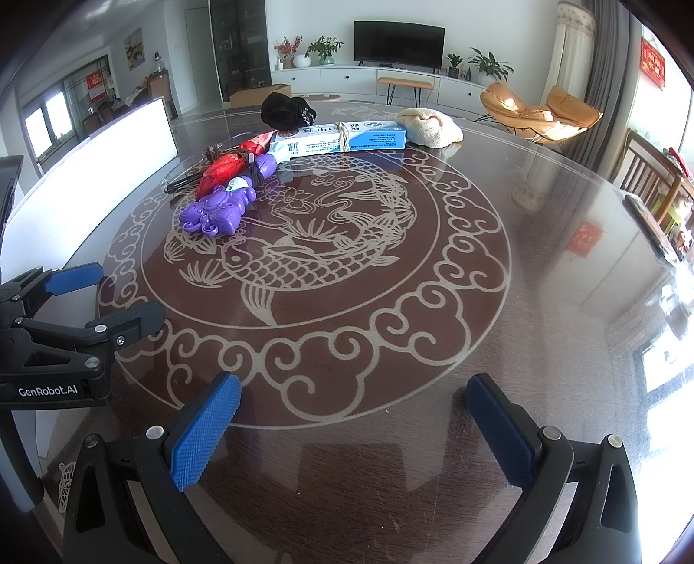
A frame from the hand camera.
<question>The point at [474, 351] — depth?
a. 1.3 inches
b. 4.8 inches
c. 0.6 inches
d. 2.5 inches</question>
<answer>b</answer>
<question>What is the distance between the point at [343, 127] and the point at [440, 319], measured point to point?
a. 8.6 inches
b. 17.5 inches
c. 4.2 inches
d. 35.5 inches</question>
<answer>a</answer>
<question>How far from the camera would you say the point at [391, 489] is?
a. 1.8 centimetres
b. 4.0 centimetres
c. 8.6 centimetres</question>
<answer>c</answer>
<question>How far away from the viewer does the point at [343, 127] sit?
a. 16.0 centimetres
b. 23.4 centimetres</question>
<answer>b</answer>
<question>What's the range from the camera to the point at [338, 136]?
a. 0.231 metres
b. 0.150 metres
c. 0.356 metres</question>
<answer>a</answer>
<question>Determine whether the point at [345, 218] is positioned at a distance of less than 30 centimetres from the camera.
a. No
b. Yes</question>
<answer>b</answer>
